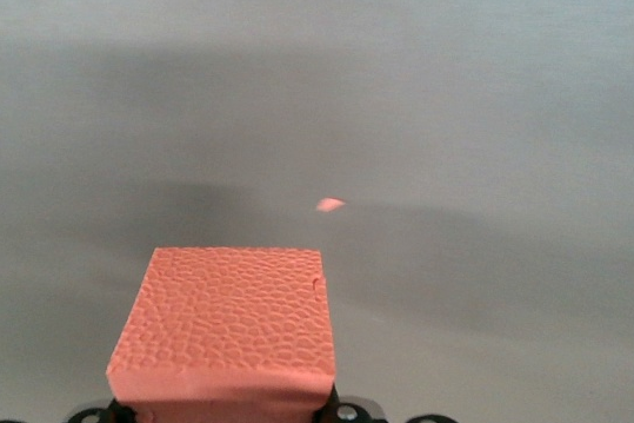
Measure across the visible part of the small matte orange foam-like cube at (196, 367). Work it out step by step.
True size ≈ 5.9 cm
Endpoints: (108, 367), (333, 367)
Size in the image = 333 - 108 = 225 px
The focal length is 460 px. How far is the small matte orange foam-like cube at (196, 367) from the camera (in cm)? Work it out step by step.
Distance = focal length × true size / size in the image = 460 × 5.9 / 225 = 12.1 cm
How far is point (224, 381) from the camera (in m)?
0.116
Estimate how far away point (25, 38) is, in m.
0.270
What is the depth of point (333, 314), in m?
0.295
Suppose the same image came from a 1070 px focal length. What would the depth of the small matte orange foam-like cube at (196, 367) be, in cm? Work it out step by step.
Distance = focal length × true size / size in the image = 1070 × 5.9 / 225 = 28.1 cm
